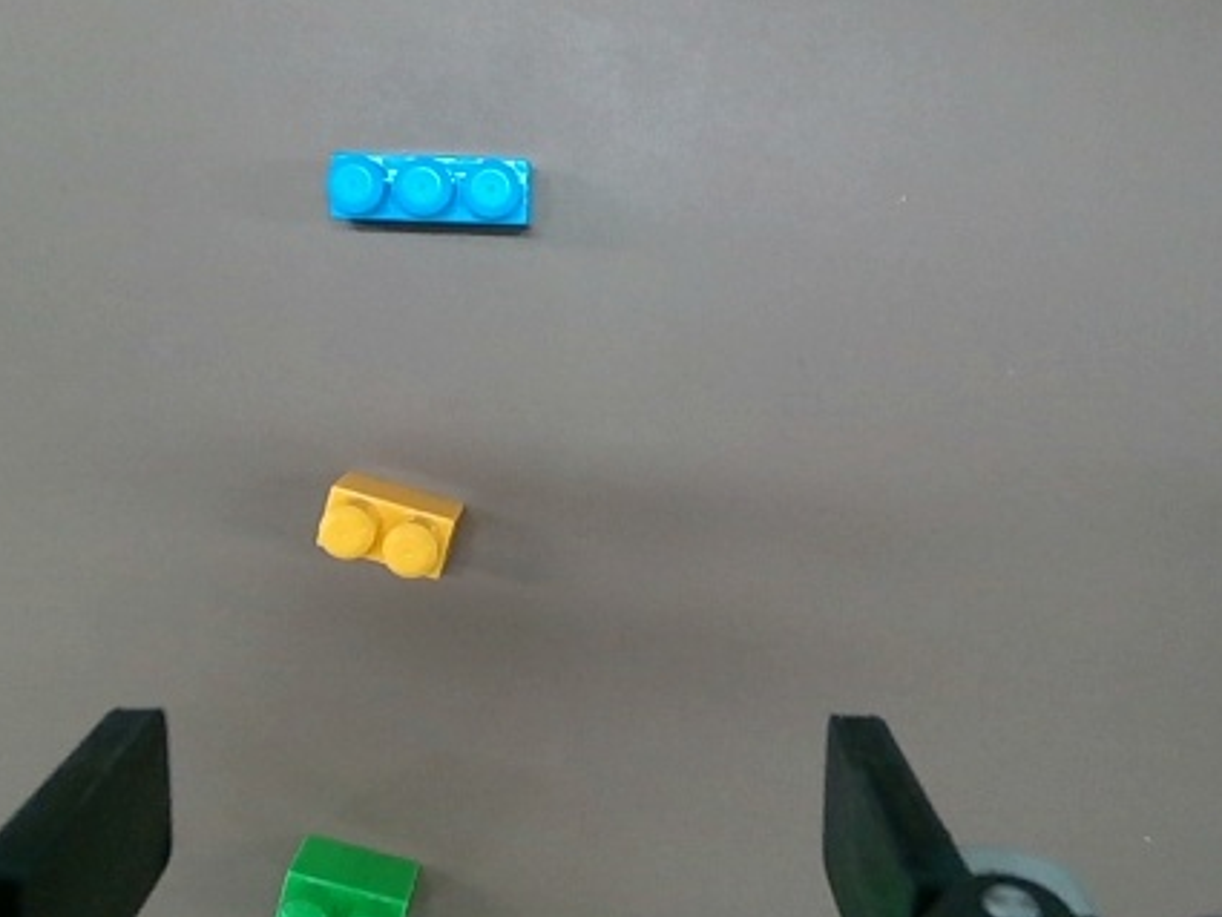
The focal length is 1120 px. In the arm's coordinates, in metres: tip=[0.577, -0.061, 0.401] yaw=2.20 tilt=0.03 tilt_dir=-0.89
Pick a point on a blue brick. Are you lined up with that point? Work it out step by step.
Blue brick: at (429, 188)
Where the gripper would land: (576, 366)
Gap right in the image ≈ -0.065 m
Gap up in the image ≈ 0.091 m
Image right, in the arm's axes = (cos(yaw), sin(yaw)) = (cos(2.20), sin(2.20)) = (-0.589, 0.808)
Image up, in the arm's axes = (-sin(yaw), cos(yaw)) = (-0.808, -0.589)
Move = gap right · image right + gap up · image up = -0.065 · (-0.589, 0.808) + 0.091 · (-0.808, -0.589) = (-0.035, -0.106) m
New position = tip + move = (0.577, -0.061) + (-0.035, -0.106) = (0.542, -0.167) m
Length of the move = √((-0.035)² + (-0.106)²) = 0.112 m
Lined up (within 0.02 m)? 0.112 ≥ 0.02, so no
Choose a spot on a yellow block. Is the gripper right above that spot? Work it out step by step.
Yellow block: at (386, 527)
Where the gripper would land: (576, 366)
Gap right in the image ≈ -0.090 m
Gap up in the image ≈ -0.069 m
Image right, in the arm's axes = (cos(yaw), sin(yaw)) = (cos(2.20), sin(2.20)) = (-0.589, 0.808)
Image up, in the arm's axes = (-sin(yaw), cos(yaw)) = (-0.808, -0.589)
Move = gap right · image right + gap up · image up = -0.090 · (-0.589, 0.808) + (-0.069) · (-0.808, -0.589) = (0.109, -0.032) m
New position = tip + move = (0.577, -0.061) + (0.109, -0.032) = (0.686, -0.093) m
Length of the move = √(0.109² + (-0.032)²) = 0.114 m
Lined up (within 0.02 m)? 0.114 ≥ 0.02, so no
